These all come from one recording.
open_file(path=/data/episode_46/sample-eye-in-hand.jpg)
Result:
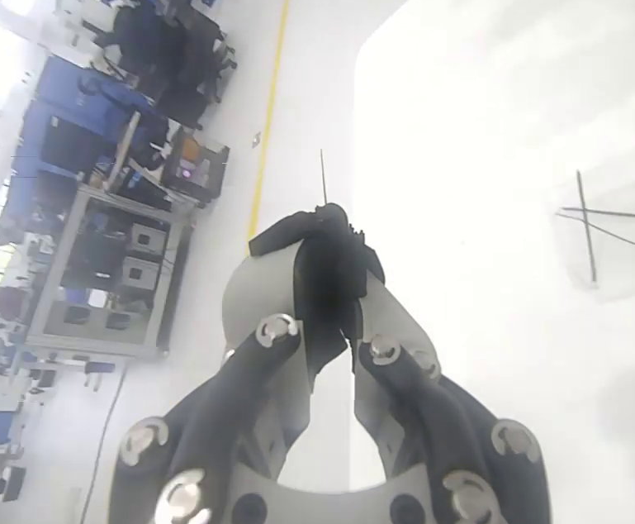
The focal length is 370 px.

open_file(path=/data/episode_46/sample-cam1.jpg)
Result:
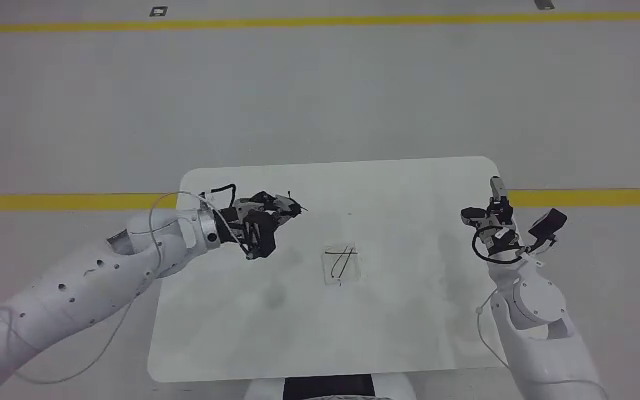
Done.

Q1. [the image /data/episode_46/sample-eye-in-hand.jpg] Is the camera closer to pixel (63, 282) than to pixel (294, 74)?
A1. No

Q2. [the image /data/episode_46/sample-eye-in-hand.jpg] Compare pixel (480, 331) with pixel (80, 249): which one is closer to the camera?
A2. Looks like pixel (480, 331).

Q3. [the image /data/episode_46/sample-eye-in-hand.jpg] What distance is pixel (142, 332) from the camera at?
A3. I'd say 10.0 ft.

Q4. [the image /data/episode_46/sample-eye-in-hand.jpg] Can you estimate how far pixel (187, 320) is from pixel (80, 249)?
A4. Looks like 3.9 ft.

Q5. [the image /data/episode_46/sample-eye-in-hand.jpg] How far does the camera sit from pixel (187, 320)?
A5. Somewhere near 9.7 ft.

